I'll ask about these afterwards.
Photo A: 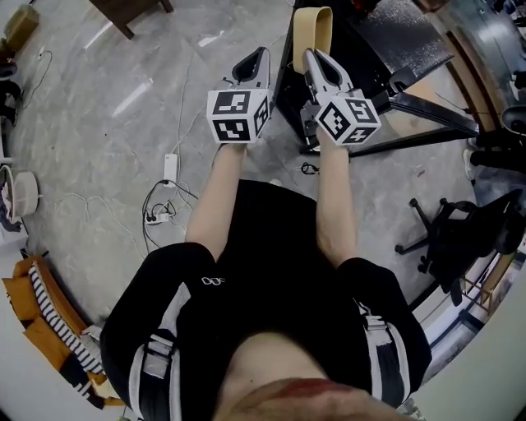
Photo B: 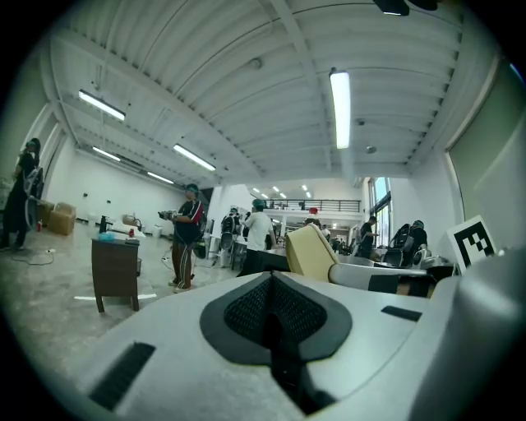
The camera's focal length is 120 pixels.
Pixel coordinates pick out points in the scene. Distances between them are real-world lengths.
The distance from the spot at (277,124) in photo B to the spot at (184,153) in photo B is 2.06 meters.
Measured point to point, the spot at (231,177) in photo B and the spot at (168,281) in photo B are 3.35 meters apart.
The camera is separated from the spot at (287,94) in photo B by 1.28 meters.
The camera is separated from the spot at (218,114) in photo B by 1.69 meters.
